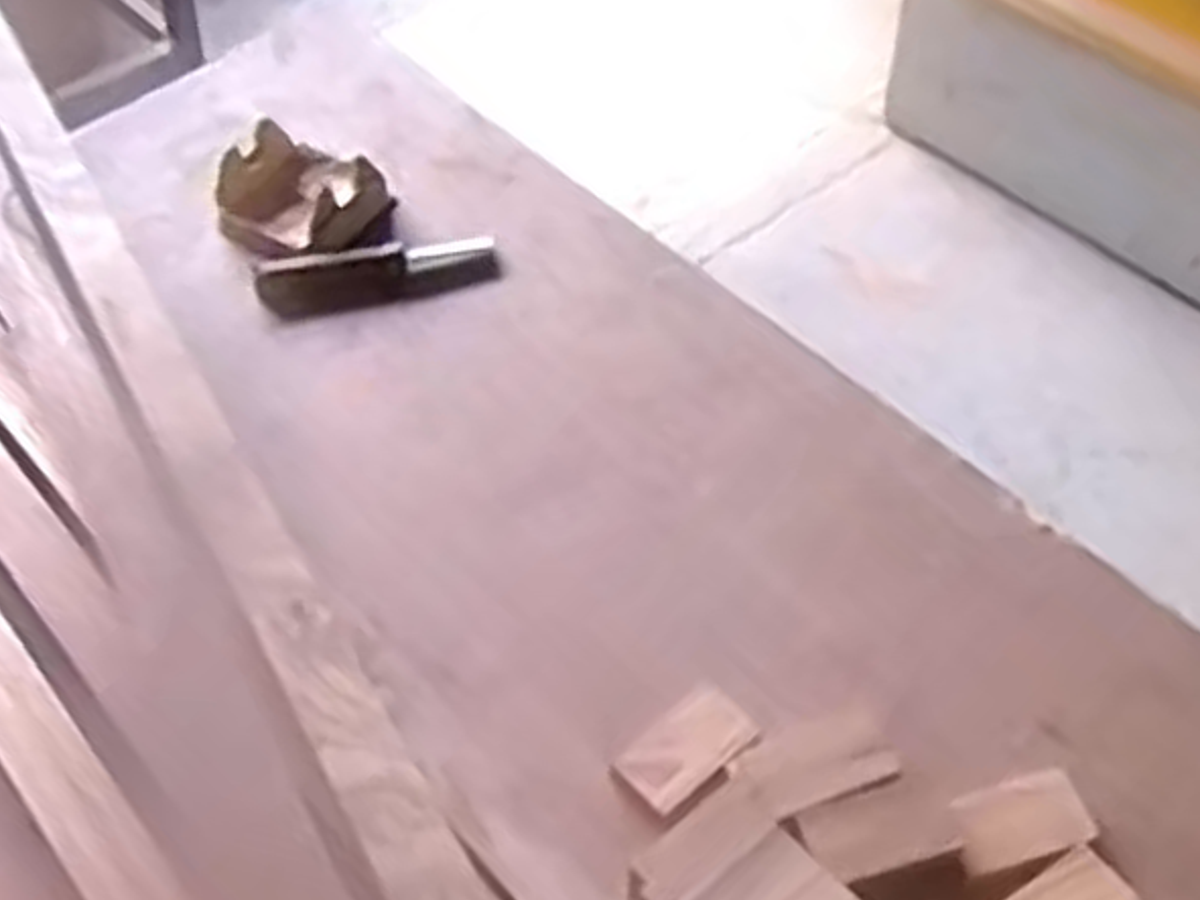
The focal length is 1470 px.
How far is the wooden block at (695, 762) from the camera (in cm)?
85.8
